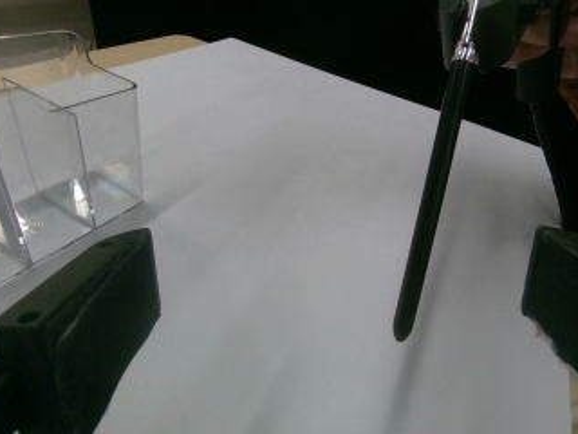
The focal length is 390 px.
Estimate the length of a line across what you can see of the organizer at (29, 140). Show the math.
True size ≈ 12.9 cm
Edges: (29, 35), (29, 266)
Apparent size = 266 − 35 = 231 px
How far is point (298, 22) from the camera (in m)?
1.00
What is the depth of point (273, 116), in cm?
42.6
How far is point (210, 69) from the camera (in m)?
0.49
